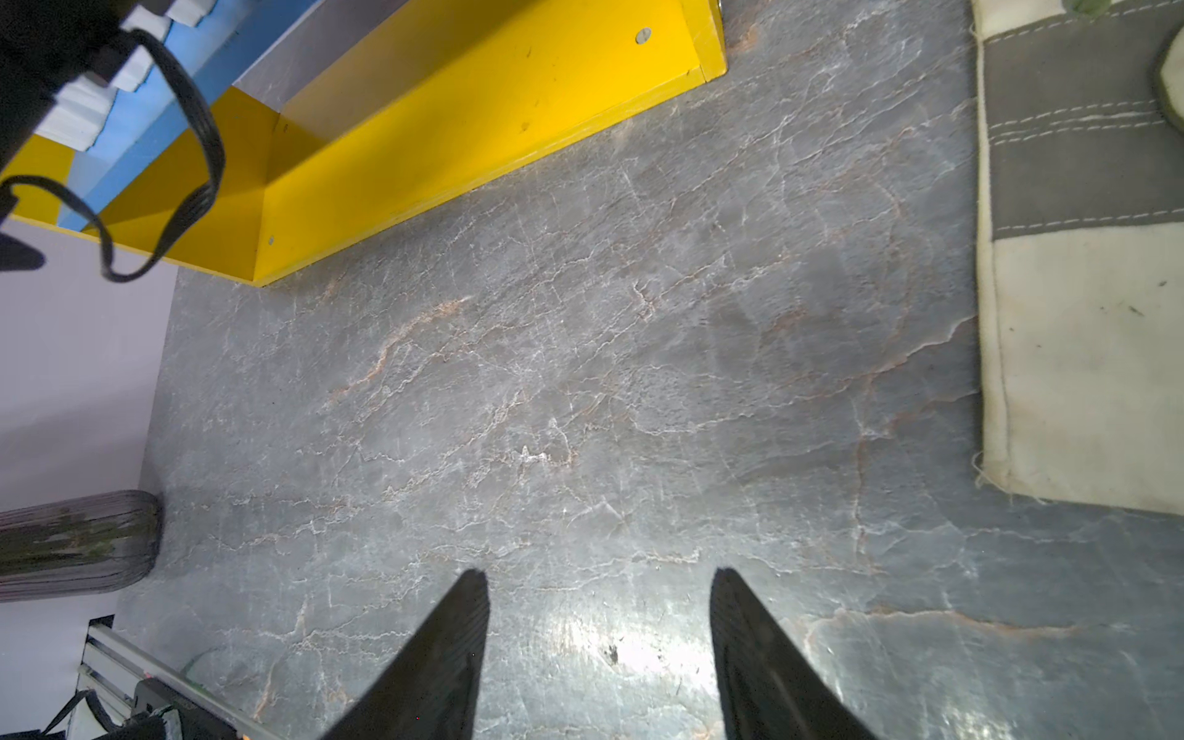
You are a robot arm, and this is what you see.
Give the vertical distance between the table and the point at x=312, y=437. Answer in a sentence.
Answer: It's 0.000 m up.
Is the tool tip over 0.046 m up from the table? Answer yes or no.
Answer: yes
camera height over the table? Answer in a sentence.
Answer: The camera is at 0.203 m.
